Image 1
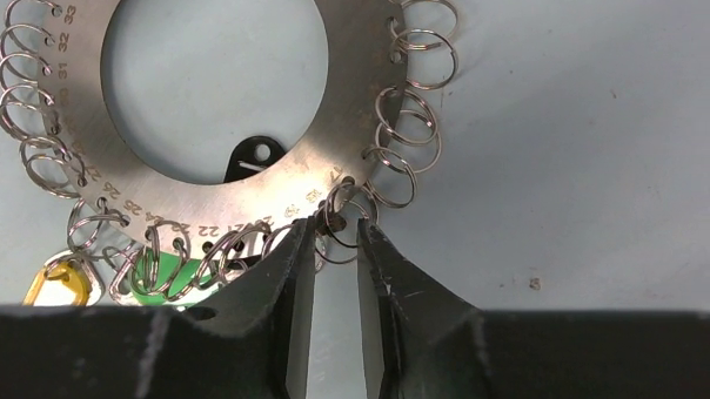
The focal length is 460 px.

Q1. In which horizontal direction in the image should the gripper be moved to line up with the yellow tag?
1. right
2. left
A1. 2

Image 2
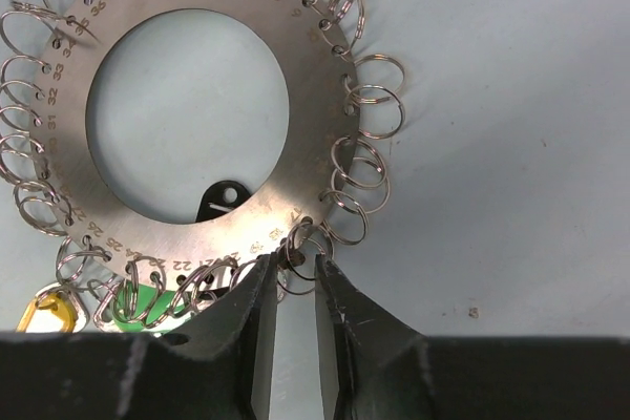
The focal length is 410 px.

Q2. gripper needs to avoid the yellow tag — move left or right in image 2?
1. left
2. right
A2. 2

